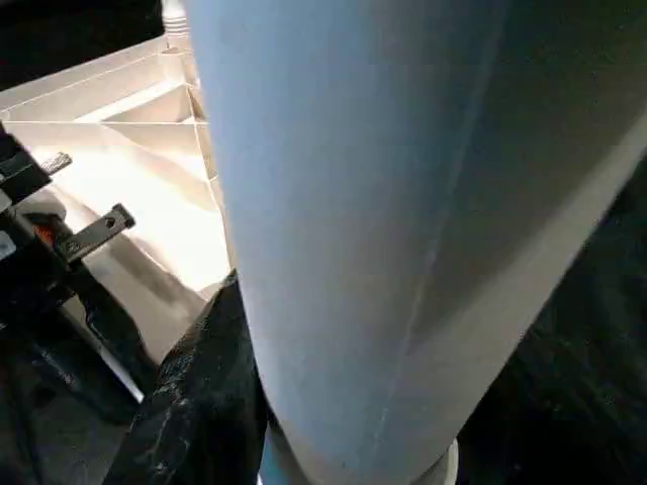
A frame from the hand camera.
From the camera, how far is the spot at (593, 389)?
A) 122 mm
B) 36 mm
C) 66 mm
C)
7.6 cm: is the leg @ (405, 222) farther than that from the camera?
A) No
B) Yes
A)
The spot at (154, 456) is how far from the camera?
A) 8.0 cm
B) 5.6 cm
B)
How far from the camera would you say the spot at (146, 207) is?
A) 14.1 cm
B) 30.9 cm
B)
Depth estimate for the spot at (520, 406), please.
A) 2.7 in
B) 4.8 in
A)
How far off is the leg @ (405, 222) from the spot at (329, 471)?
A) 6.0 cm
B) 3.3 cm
A)
